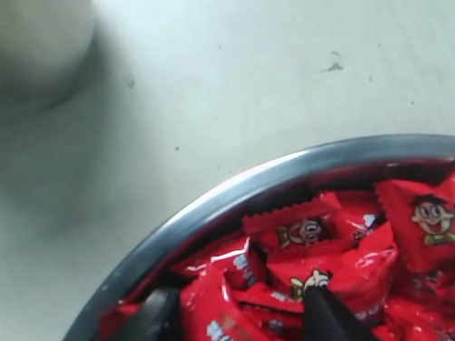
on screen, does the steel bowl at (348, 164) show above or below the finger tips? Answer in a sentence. In the photo, the steel bowl at (348, 164) is above the finger tips.
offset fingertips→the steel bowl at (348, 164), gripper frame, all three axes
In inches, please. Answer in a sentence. To land the fingertips on the steel bowl at (348, 164), translate the gripper 1.3 inches to the right, 1.4 inches up and 1.1 inches forward.
